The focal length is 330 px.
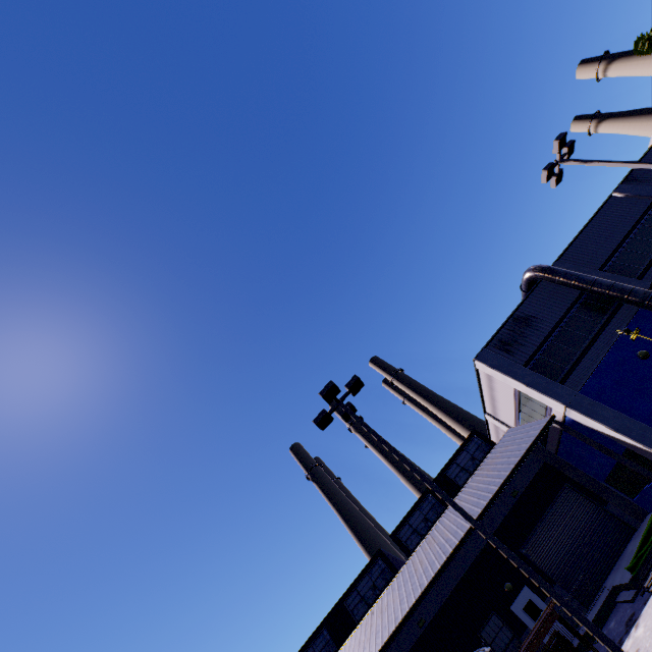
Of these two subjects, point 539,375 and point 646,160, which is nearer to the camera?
point 539,375

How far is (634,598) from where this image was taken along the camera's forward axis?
499 inches

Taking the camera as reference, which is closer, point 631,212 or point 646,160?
point 631,212

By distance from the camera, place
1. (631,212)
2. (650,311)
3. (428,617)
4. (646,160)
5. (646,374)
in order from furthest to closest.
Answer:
1. (646,160)
2. (631,212)
3. (428,617)
4. (650,311)
5. (646,374)

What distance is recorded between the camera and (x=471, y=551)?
66.3 feet

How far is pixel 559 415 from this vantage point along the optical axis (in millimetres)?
17641

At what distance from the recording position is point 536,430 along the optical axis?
17891mm

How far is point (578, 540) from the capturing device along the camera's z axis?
18.8m

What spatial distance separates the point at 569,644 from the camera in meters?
12.6

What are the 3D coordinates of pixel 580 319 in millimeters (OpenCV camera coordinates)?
(14619, -381, 18750)

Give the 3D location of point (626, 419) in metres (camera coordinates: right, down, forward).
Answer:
(13.69, 4.25, 14.88)

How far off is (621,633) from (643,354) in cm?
1176

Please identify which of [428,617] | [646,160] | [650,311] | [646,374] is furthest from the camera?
[646,160]

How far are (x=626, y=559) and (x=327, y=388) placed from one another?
17.7 meters

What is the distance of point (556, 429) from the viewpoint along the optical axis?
751 inches

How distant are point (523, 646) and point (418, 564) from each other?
571 cm

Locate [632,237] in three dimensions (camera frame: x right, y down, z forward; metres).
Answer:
(19.16, -5.52, 20.41)

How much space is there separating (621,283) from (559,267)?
372cm

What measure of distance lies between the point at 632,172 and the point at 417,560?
30116mm

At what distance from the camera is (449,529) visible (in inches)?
729

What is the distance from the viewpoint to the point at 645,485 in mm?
16906

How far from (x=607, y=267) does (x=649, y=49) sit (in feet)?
61.2

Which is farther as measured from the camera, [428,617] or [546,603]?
[428,617]
